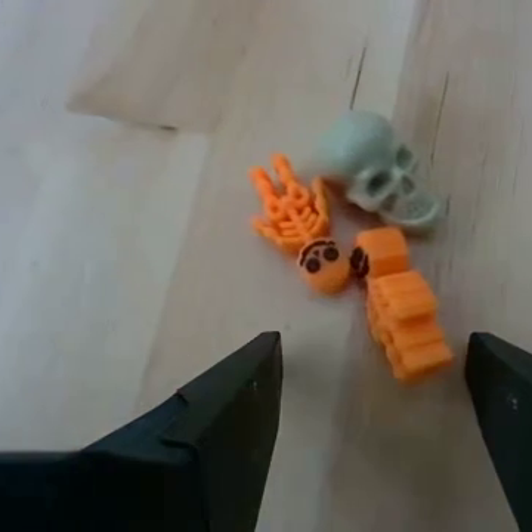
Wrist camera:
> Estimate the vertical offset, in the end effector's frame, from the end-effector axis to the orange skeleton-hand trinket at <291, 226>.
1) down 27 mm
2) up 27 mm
2
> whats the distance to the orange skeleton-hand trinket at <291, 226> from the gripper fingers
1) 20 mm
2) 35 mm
2
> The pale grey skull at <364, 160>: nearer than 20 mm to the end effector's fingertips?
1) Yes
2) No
2
